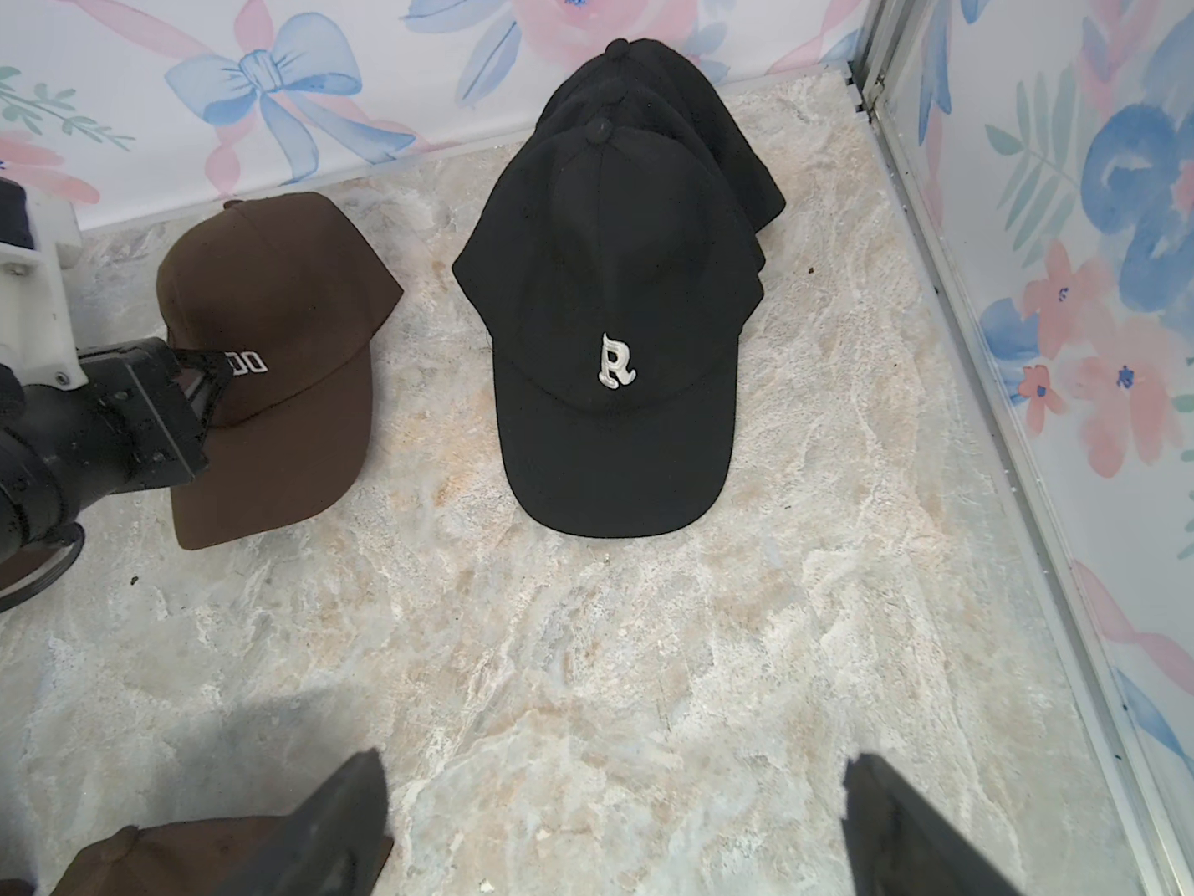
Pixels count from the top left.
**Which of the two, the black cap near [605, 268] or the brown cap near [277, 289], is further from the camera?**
the brown cap

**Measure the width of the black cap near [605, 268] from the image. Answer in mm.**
192mm

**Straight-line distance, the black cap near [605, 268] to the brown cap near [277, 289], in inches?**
9.3in

